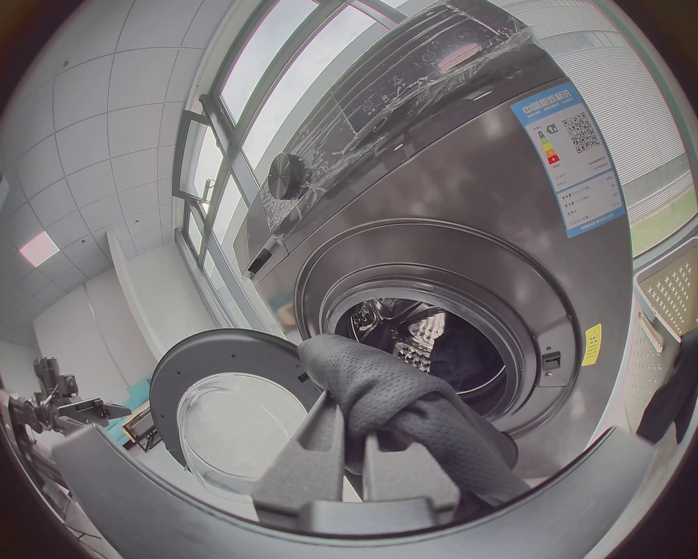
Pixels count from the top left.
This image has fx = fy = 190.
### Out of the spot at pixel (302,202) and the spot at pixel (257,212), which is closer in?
The spot at pixel (302,202) is nearer.

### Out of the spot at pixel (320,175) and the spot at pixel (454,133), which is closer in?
The spot at pixel (454,133) is nearer.

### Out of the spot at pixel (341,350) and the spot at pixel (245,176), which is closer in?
The spot at pixel (341,350) is nearer.

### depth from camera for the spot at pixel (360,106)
The spot at pixel (360,106) sits about 134mm away.

